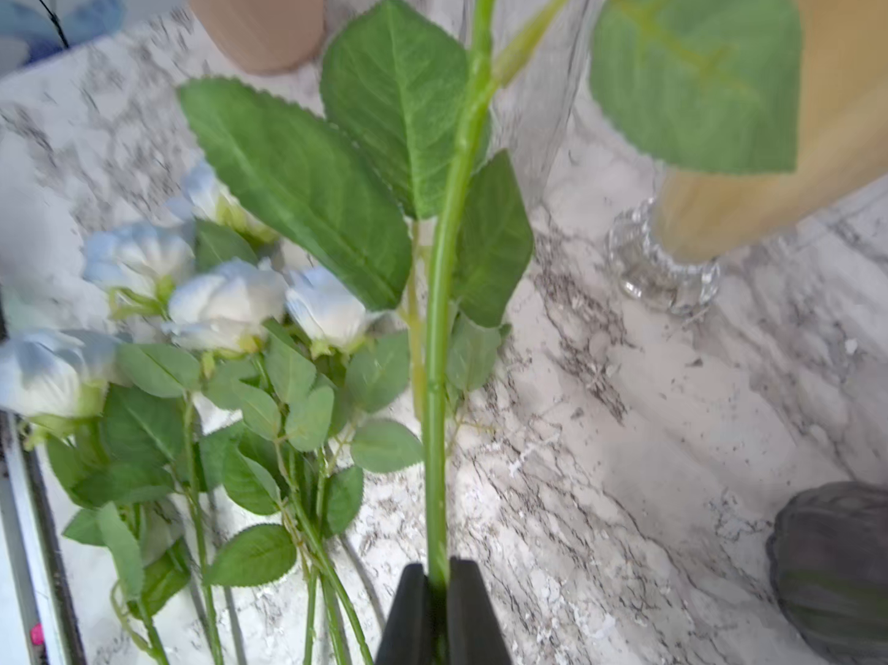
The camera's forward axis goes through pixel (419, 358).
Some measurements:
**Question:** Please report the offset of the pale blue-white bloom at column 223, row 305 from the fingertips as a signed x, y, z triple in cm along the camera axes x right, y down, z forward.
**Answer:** [-12.6, -7.9, 15.6]

